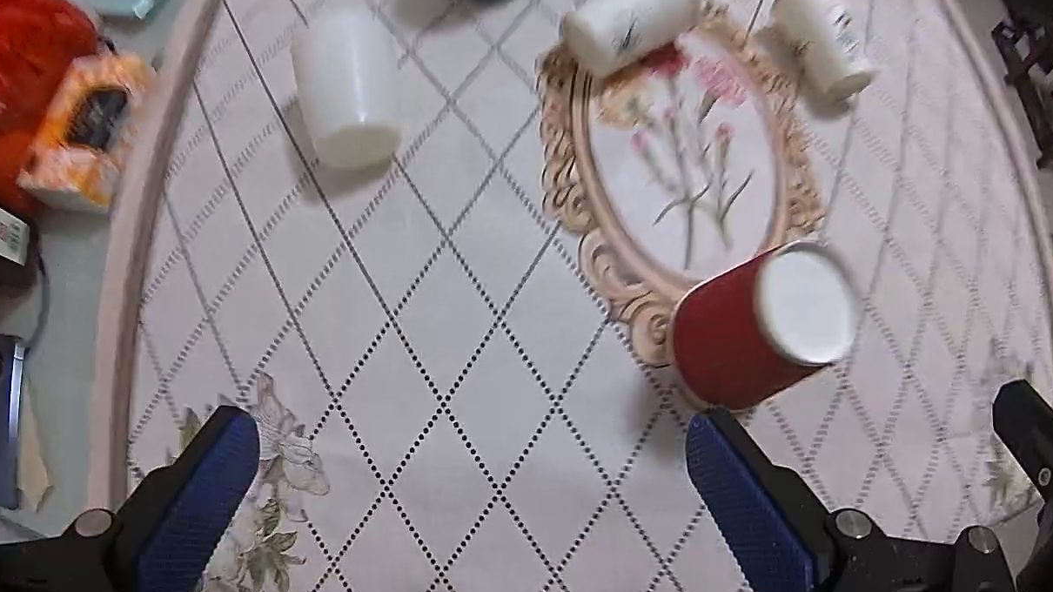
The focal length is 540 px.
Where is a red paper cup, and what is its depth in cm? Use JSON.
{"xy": [758, 329], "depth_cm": 21.9}
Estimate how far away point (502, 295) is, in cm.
34.0
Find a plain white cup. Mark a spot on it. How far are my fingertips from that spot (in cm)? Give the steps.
Where the fingertips would meet: pixel (468, 393), depth ~ 13.1 cm
Plain white cup: pixel (346, 54), depth ~ 33.5 cm
Forward = object depth - fingertip depth = 33.5 - 13.1 = 20.4 cm
Right of the fingertips ~ -8.2 cm
Down from the fingertips ~ -16.8 cm
Straight-line distance = sqrt(forward**2 + right**2 + down**2) = sqrt(20.4**2 + (-8.2)**2 + (-16.8)**2) = 27.7 cm
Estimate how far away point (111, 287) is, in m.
0.364
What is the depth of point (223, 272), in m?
0.361
